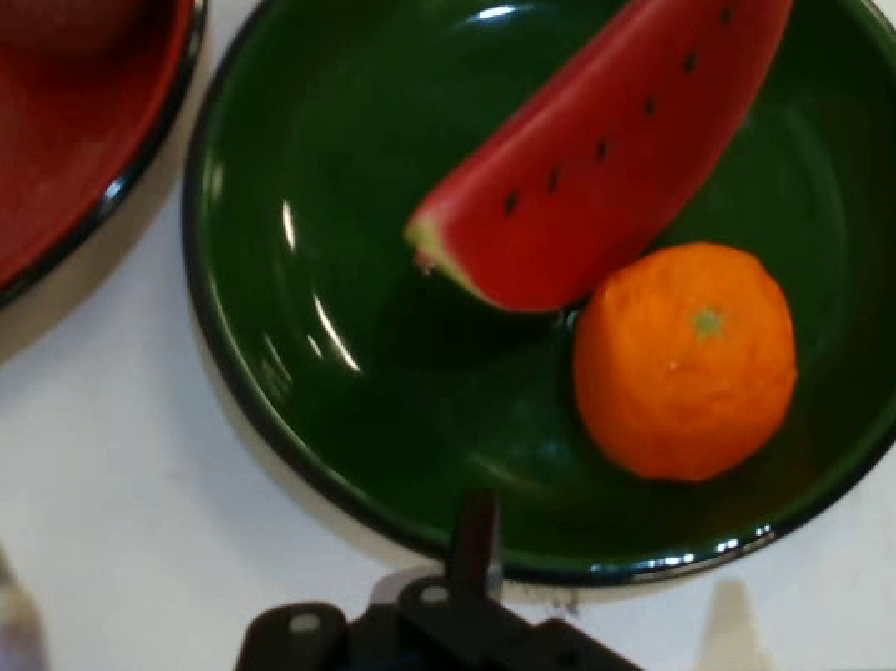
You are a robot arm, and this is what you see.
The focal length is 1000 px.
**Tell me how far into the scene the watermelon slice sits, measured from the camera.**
about 10.3 inches

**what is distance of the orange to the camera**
about 10.2 inches

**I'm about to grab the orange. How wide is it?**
about 2.4 inches

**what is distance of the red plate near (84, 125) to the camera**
about 12.6 inches

